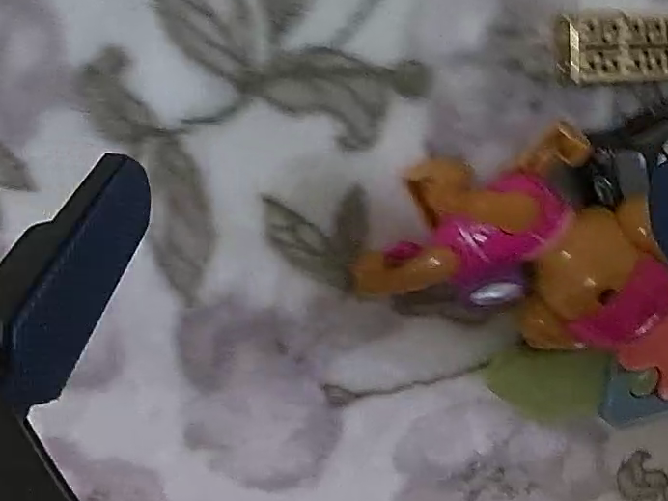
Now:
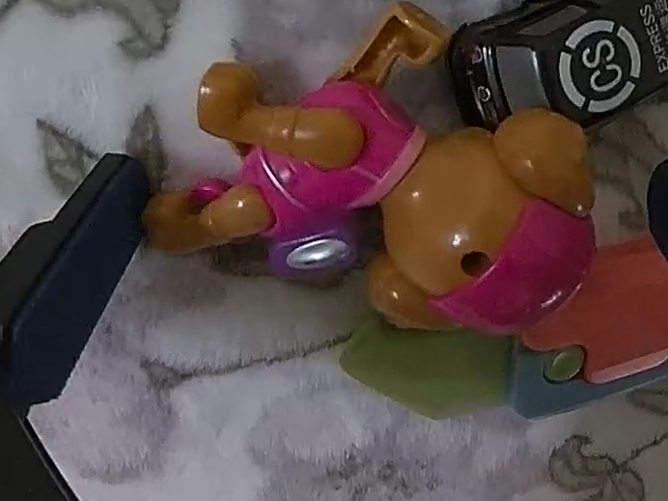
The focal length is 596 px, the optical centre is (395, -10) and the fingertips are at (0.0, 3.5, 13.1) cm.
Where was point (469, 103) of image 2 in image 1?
[590, 190]
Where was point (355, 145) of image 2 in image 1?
[534, 217]
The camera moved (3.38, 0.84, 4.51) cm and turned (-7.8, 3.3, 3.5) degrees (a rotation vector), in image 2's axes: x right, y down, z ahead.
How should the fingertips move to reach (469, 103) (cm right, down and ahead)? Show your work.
Same point in image 1: (590, 190)
Lens distortion: too large to triangulate
Estimated depth ~ 12.1 cm
Right of the camera = (x - centre x) * depth / focal length = (469 - 395) * 12.1 / 596 = 1.5 cm
Down from the camera = (y - centre y) * depth / focal length = (103 - (-10)) * 12.1 / 596 = 2.3 cm
From the fingertips = (right, down, depth) - fingertips = (1.5, 2.3, 12.1) - (0.0, 3.5, 13.1) = (1.5, -1.2, -1.0) cm
Between the fingers? maybe
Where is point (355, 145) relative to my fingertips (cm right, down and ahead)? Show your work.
Same point in image 1: (534, 217)
Lens distortion: too large to triangulate
Estimated depth ~ 9.2 cm
Right of the camera = (x - centre x) * depth / focal length = (355 - 395) * 9.2 / 596 = -0.6 cm
Down from the camera = (y - centre y) * depth / focal length = (145 - (-10)) * 9.2 / 596 = 2.4 cm
From the fingertips = (right, down, depth) - fingertips = (-0.6, 2.4, 9.2) - (0.0, 3.5, 13.1) = (-0.6, -1.1, -3.9) cm
Between the fingers? no
